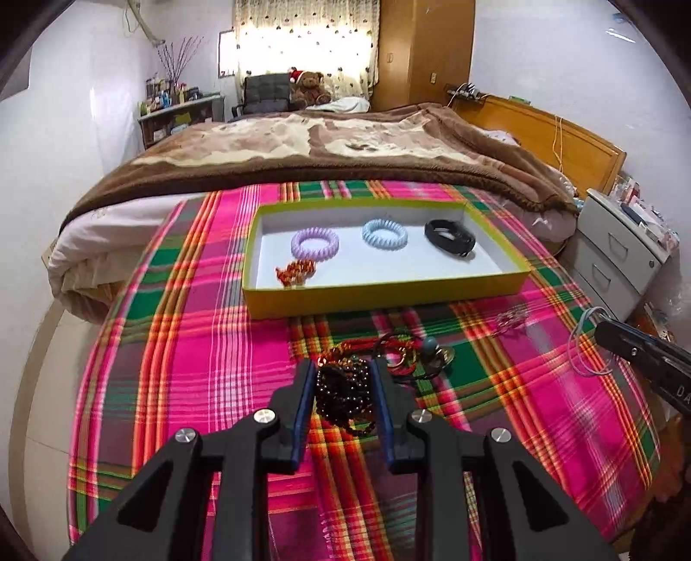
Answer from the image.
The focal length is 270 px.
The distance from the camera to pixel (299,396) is 87mm.
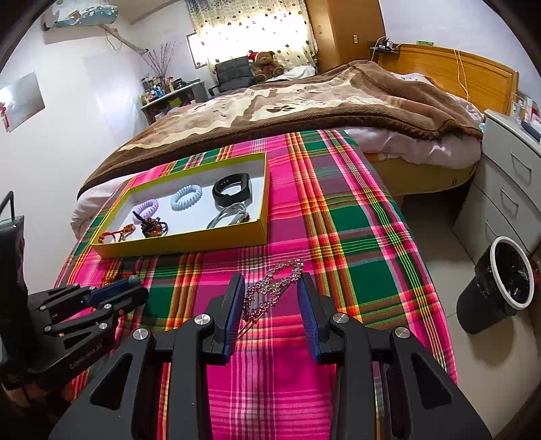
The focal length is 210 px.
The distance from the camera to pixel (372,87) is 948mm.
